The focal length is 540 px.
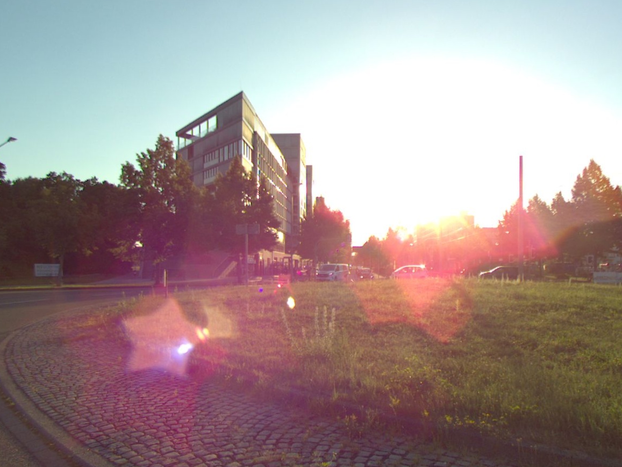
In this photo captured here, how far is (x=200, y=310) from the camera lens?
13.5 metres

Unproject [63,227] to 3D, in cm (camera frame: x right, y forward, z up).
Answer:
(-1961, 4269, 42)

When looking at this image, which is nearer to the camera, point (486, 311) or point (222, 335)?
point (222, 335)

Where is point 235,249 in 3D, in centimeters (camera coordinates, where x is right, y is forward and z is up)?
(-742, 5264, -153)

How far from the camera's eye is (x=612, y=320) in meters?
9.90

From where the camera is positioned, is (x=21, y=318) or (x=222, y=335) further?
(x=21, y=318)

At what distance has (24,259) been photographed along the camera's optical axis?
66.5 metres

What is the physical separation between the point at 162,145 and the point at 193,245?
9.68m

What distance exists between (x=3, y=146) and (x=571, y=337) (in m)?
39.8

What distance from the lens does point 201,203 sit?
53.5 meters

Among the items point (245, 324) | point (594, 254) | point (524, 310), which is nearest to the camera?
point (245, 324)

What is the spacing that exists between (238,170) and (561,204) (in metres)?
42.2

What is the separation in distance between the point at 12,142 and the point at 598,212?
206ft

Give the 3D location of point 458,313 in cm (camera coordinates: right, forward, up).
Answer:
(310, 1118, -164)

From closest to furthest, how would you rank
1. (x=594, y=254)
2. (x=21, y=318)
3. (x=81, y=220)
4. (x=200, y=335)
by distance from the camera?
1. (x=200, y=335)
2. (x=21, y=318)
3. (x=81, y=220)
4. (x=594, y=254)

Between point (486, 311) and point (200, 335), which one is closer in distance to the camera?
point (200, 335)

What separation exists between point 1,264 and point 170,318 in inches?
2053

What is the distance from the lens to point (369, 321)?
10151mm

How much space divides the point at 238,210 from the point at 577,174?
45.2 meters

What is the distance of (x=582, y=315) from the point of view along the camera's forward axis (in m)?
11.1

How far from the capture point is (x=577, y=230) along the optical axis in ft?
225

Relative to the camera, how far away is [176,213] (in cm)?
4924

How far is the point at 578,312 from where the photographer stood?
37.1 feet
